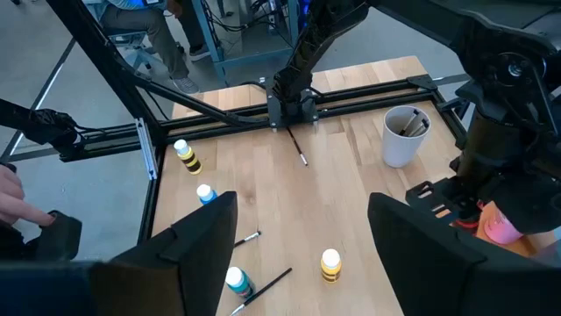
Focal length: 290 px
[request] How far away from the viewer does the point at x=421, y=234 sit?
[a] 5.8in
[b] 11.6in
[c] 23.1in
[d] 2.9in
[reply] d
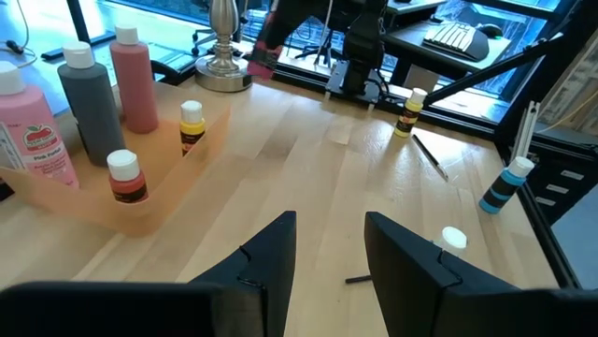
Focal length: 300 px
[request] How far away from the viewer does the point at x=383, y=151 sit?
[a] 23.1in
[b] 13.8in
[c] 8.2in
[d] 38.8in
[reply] a
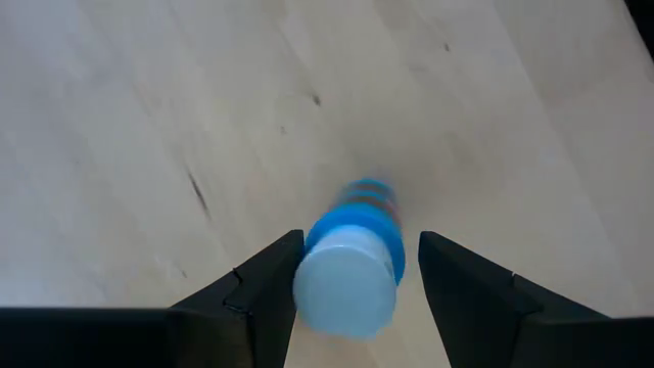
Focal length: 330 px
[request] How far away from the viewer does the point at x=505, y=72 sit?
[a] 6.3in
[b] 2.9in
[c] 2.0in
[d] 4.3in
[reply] a
